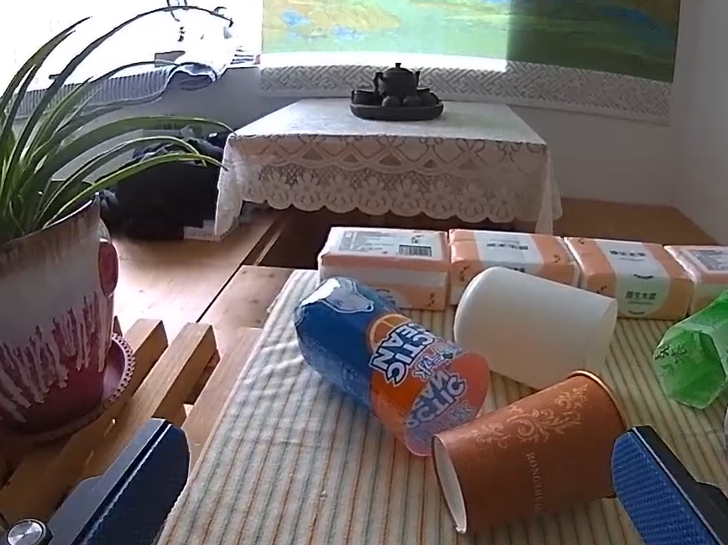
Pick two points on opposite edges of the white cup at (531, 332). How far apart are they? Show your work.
Physical size ≈ 6.9 cm
Edge pixels: (518, 380), (546, 280)
Size in the image = √((546 - 518)² + (380 - 280)²) = 104 px
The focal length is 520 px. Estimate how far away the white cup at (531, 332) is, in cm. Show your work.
Depth = focal length × physical size / size in the image = 520 × 6.9 / 104 = 34.5 cm
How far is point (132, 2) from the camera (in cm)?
187.8
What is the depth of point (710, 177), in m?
1.54
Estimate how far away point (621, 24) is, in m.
1.54
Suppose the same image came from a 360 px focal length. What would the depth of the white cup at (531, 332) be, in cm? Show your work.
Depth = focal length × physical size / size in the image = 360 × 6.9 / 104 = 23.9 cm
